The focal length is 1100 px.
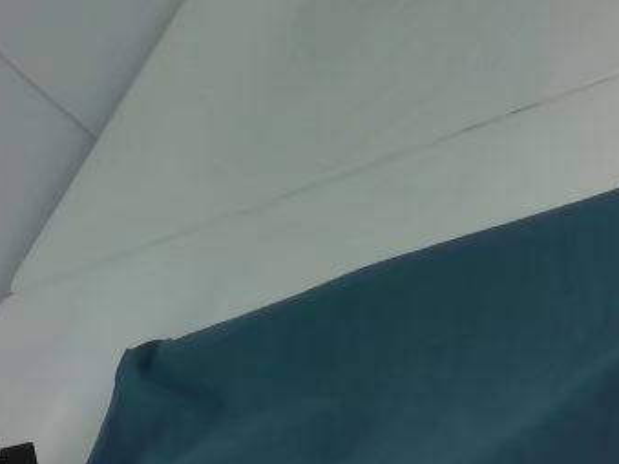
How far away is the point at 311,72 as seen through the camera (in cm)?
82.3

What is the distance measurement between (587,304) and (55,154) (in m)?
0.798

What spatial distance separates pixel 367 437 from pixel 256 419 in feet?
0.301

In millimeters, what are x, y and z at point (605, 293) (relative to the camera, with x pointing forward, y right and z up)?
(418, 107, -22)

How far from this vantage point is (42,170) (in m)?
1.110

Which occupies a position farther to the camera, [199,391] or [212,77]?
[212,77]

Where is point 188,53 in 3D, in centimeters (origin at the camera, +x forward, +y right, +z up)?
(110.0, -12.1, 17.9)

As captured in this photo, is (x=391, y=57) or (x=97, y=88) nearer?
(x=391, y=57)

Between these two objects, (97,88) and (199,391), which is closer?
(199,391)

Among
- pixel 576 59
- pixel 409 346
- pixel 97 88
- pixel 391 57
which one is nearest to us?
pixel 409 346

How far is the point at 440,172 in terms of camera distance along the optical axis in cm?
59.2

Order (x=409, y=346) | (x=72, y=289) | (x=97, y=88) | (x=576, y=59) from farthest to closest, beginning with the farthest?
(x=97, y=88), (x=72, y=289), (x=576, y=59), (x=409, y=346)

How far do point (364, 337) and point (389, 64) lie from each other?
26.8cm

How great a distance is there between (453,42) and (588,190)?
216 mm

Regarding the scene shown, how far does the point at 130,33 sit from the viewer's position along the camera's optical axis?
1.211 meters

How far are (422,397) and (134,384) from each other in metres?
0.254

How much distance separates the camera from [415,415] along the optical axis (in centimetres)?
44.8

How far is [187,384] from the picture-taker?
2.010 feet

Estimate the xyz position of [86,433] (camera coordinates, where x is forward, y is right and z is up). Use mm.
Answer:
(695, -140, -127)

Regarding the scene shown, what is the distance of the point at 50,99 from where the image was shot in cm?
113.2

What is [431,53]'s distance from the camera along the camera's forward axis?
2.283 ft

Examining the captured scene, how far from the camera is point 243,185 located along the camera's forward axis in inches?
30.49

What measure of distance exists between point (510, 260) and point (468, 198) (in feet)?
0.297
